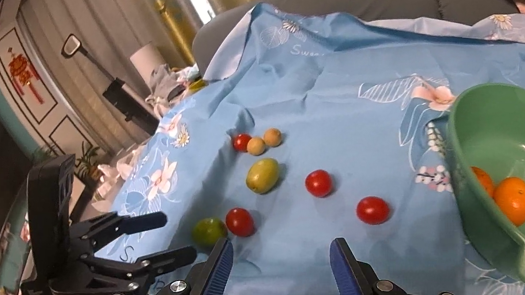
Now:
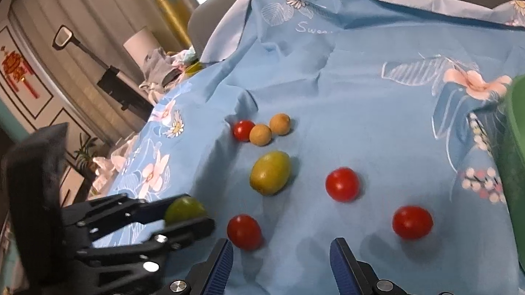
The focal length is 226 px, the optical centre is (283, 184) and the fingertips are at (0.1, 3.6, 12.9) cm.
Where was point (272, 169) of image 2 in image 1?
[264, 172]
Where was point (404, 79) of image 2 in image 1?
[377, 97]
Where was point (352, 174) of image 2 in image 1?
[327, 174]
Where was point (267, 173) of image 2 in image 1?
[260, 175]
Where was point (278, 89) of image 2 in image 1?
[271, 107]
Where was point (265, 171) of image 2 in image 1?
[258, 174]
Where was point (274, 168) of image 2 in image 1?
[265, 171]
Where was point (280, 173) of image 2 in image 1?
[270, 176]
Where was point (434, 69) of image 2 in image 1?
[404, 87]
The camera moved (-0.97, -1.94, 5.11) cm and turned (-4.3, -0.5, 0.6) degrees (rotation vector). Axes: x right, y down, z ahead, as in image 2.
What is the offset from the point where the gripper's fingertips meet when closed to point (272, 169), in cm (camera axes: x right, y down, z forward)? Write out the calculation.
In image 1: (264, 172)
Lens distortion: small
Without the rotation = (264, 172) rotated by (4.3, 0.5, -0.6) degrees = (266, 155)
Shift in y = 155 - 169 = -14 px
Pixels from centre = 155 - 184 = -29 px
Depth = (focal length · move down - pixels from centre · move ahead) / shift = (226 · (-1.94) - (-29) · 5.11) / (-14) = (-438.44 - (-148.19)) / (-14) = -290.25 / (-14) = 20.7 cm
Right of the camera = (x - centre x) · depth / focal length = (272 - 283) · 20.7 / 226 = -1.0 cm
Down from the camera = (y - centre y) · depth / focal length = (169 - 184) · 20.7 / 226 = -1.4 cm
From the fingertips = (right, down, depth) - fingertips = (-1.0, -1.4, 20.7) - (0.1, 3.6, 12.9) = (-1.1, -5.0, 7.8) cm
Between the fingers? no
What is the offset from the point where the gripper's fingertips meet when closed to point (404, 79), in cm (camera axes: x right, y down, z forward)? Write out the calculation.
In image 1: (377, 97)
Lens distortion: too large to triangulate
Estimated depth ≈ 22.1 cm
Right of the camera ≈ 14.5 cm
Down from the camera ≈ -12.7 cm
From the fingertips = (right, down, depth) - fingertips = (14.5, -12.7, 22.1) - (0.1, 3.6, 12.9) = (14.4, -16.3, 9.2) cm
Between the fingers? no
